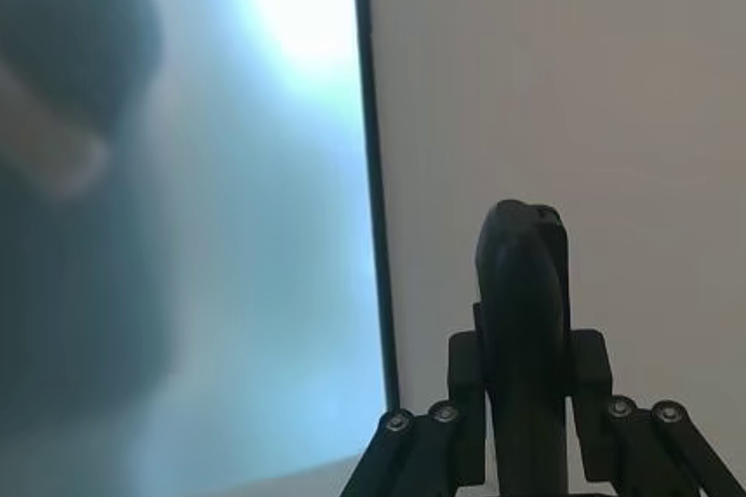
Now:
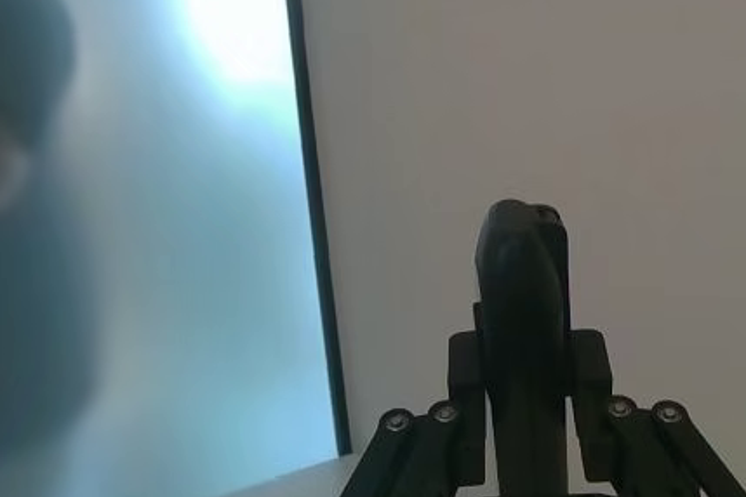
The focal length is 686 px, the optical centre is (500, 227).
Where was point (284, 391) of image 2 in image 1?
[342, 373]
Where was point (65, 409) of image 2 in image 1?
[138, 385]
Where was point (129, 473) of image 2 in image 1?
[197, 447]
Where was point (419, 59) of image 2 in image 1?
[484, 54]
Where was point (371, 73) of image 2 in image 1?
[434, 66]
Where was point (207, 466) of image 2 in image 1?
[269, 442]
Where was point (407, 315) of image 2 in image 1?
[466, 305]
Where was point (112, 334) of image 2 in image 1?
[181, 315]
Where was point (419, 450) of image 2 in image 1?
on the gripper
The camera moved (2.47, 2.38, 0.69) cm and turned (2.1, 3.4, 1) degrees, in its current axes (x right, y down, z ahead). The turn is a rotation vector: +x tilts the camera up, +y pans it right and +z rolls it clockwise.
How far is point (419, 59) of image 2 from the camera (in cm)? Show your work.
Same point in image 1: (484, 54)
Lens distortion: small
Without the rotation = (484, 54) rotated by (-2.1, -3.4, -1) degrees = (441, 81)
Shift in x = 441 - 419 = 22 px
Pixels from centre = 441 - 500 = -59 px
Depth = (focal length · move right - pixels from centre · move ahead) / shift = (686 · 2.47 - (-59) · 0.69) / 22 = (1694.42 - (-40.71)) / 22 = 1735.13 / 22 = 78.9 cm
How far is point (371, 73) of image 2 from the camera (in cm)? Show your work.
Same point in image 1: (434, 66)
Lens distortion: small
Without the rotation = (434, 66) rotated by (-2.1, -3.4, -1) degrees = (391, 93)
Shift in x = 391 - 371 = 20 px
Pixels from centre = 391 - 500 = -109 px
Depth = (focal length · move right - pixels from centre · move ahead) / shift = (686 · 2.47 - (-109) · 0.69) / 20 = (1694.42 - (-75.21)) / 20 = 1769.63 / 20 = 88.5 cm
